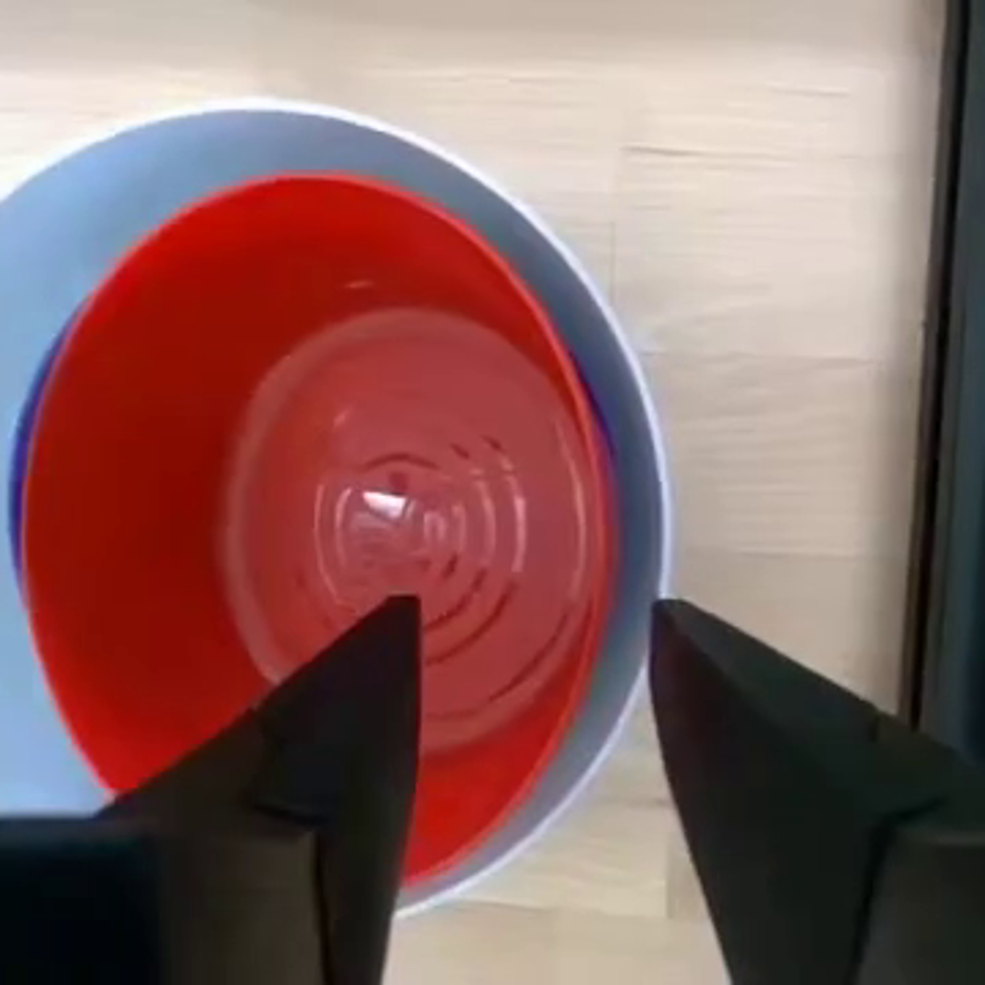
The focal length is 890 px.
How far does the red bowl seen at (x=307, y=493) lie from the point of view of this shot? Approximately 212mm.
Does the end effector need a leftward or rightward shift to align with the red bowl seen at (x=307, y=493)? Left.
